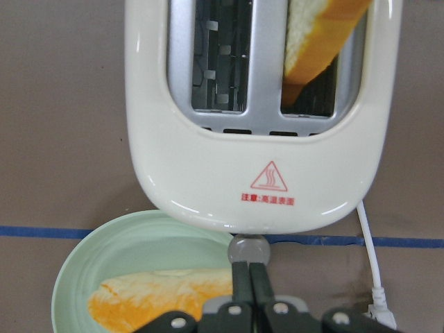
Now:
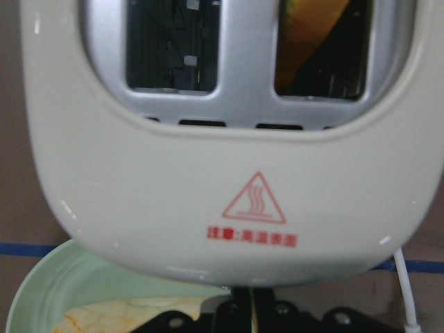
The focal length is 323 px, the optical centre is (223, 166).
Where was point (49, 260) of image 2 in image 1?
[88, 239]
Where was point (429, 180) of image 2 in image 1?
[372, 165]
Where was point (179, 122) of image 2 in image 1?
[223, 130]
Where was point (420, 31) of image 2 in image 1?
[365, 78]
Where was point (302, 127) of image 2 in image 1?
[297, 134]
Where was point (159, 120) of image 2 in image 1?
[211, 129]
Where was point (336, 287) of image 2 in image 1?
[318, 259]
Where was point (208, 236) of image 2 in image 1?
[242, 199]
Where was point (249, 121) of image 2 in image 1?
[265, 129]
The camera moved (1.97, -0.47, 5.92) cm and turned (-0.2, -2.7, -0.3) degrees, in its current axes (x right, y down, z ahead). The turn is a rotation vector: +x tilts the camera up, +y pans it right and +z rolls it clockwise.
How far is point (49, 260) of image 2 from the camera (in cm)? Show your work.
In image 1: (88, 239)
Lens distortion: small
Corrected for the turn = (88, 239) rotated by (0.2, 2.7, 0.3) degrees = (105, 236)
Disparity in x = 105 - 49 = 56 px
Pixels from centre = 105 - 223 = -118 px
Depth = (focal length · move right - pixels from centre · move ahead) / disparity = (323 · 1.97 - (-118) · 5.92) / 56 = (636.31 - (-698.56)) / 56 = 1334.87 / 56 = 23.8 cm
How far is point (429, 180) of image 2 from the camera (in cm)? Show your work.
In image 1: (372, 165)
Lens distortion: small
Corrected for the turn = (372, 165) rotated by (0.2, 2.7, 0.3) degrees = (391, 165)
Disparity in x = 391 - 429 = -38 px
Pixels from centre = 391 - 223 = 168 px
Depth = (focal length · move right - pixels from centre · move ahead) / disparity = (323 · 1.97 - 168 · 5.92) / (-38) = (636.31 - 994.56) / (-38) = -358.25 / (-38) = 9.4 cm
